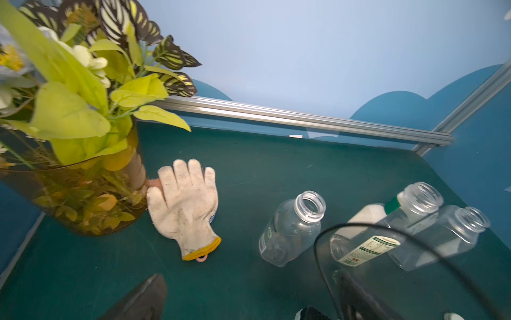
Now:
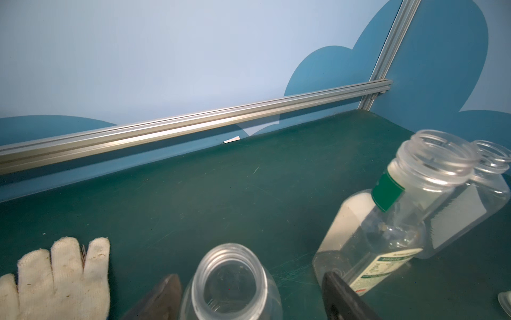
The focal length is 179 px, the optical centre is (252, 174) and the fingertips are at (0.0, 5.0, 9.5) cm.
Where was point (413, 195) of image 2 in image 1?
[404, 210]
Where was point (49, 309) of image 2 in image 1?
[191, 192]
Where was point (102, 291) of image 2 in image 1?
[214, 195]
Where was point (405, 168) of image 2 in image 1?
[405, 197]
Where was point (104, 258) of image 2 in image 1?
[213, 179]
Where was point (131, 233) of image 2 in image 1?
[225, 172]
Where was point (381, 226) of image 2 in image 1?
[383, 222]
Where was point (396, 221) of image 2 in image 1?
[391, 222]
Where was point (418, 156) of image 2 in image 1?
[413, 194]
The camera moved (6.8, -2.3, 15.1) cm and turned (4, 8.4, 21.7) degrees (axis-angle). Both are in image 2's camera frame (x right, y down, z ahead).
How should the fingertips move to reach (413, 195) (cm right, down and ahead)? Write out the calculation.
Same point in image 1: (404, 210)
Lens distortion: small
With the camera's turn undone = (404, 210) rotated by (-4, -8.4, -21.7) degrees = (369, 170)
Disparity in x = 369 - 413 = -44 px
Pixels from centre = 369 - 252 = 117 px
Depth = (focal length * move right - pixels from centre * move ahead) / disparity = (179 * 6.8 - 117 * 15.1) / (-44) = (1217.2 - 1766.7) / (-44) = -549.5 / (-44) = 12.5 cm
Right of the camera ~ 11.3 cm
Down from the camera ~ 1.3 cm
Offset = (right, down, depth) - fingertips = (11.3, 1.3, 12.5) - (0.0, 5.0, 9.5) = (11.3, -3.7, 3.0) cm
If I closed now, would that point be between the fingertips? no
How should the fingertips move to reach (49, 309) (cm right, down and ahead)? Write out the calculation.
Same point in image 1: (191, 192)
Lens distortion: small
With the camera's turn undone = (191, 192) rotated by (-4, -8.4, -21.7) degrees = (174, 234)
Disparity in x = 174 - 49 = 125 px
Pixels from centre = 174 - 252 = -78 px
Depth = (focal length * move right - pixels from centre * move ahead) / disparity = (179 * 6.8 - (-78) * 15.1) / 125 = (1217.2 - (-1177.8)) / 125 = 2395 / 125 = 19.2 cm
Right of the camera ~ -22.0 cm
Down from the camera ~ 13.6 cm
Offset = (right, down, depth) - fingertips = (-22.0, 13.6, 19.2) - (0.0, 5.0, 9.5) = (-22.0, 8.6, 9.7) cm
If I closed now, would that point be between the fingertips? no
